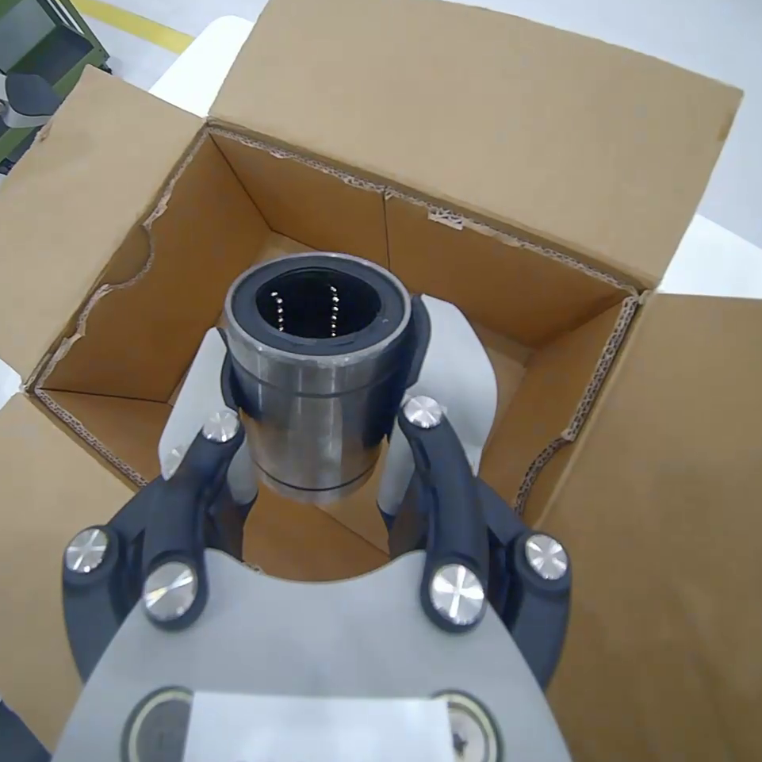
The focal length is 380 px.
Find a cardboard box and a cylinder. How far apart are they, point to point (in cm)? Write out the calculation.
Cardboard box: at (527, 173), depth ≈ 20.1 cm
Cylinder: at (308, 438), depth ≈ 10.3 cm
Gap across the image ≈ 16.2 cm
Depth gap = 20.1 - 10.3 = 9.8 cm
Total distance = √(gap across the image² + depth gap²) = √(16.2² + 9.8²) = 18.9 cm
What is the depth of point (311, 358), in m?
0.088
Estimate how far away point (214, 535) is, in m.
0.074
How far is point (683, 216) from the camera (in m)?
0.179
